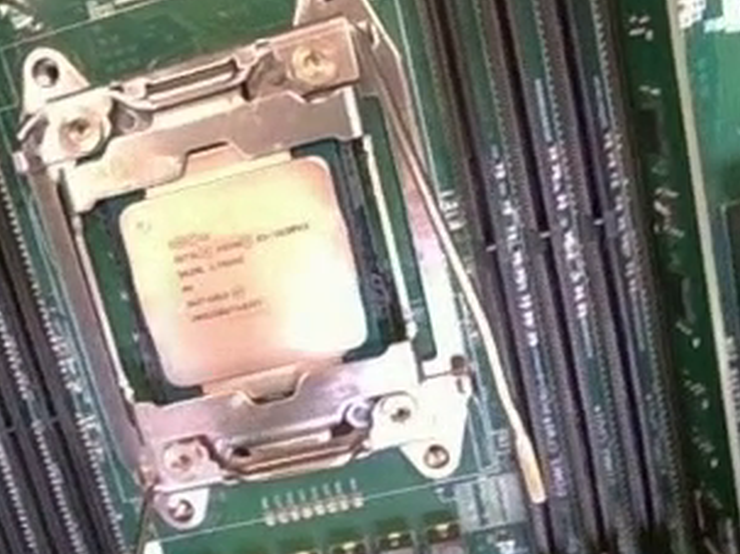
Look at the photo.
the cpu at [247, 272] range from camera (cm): 19
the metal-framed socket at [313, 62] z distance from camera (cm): 18
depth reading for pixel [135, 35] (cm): 19
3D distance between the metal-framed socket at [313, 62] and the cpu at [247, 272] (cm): 4
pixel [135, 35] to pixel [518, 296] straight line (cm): 9
